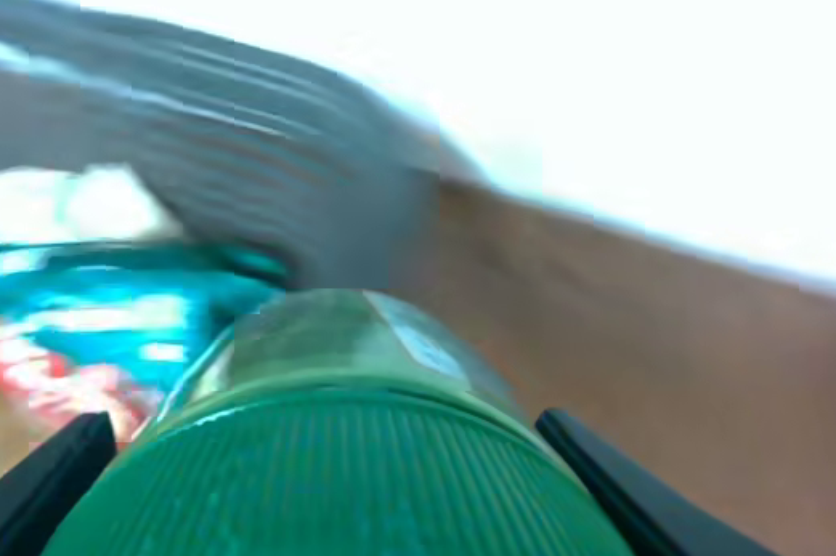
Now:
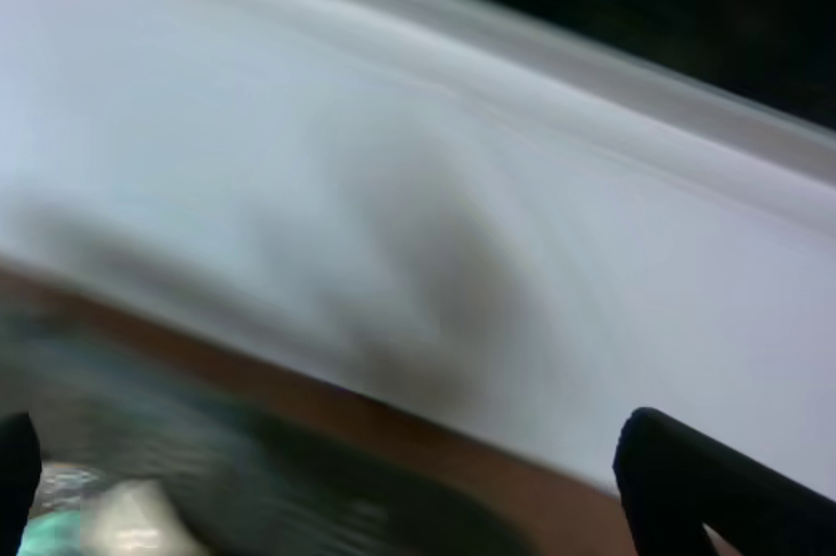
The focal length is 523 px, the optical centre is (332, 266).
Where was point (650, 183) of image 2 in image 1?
out of view
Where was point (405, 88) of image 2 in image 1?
out of view
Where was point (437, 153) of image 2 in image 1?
out of view
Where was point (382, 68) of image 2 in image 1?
out of view
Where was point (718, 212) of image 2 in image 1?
out of view
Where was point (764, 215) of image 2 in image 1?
out of view
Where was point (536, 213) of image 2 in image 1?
out of view
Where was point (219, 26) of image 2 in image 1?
out of view
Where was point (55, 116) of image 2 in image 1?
out of view
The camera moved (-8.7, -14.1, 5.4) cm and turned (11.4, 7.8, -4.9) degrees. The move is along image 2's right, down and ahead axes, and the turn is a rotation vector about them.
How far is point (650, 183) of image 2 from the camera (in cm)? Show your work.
In image 1: out of view, so can't triangulate
Depth ≈ 26.1 cm
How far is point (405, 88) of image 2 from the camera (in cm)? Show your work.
In image 1: out of view, so can't triangulate
Depth ≈ 26.8 cm
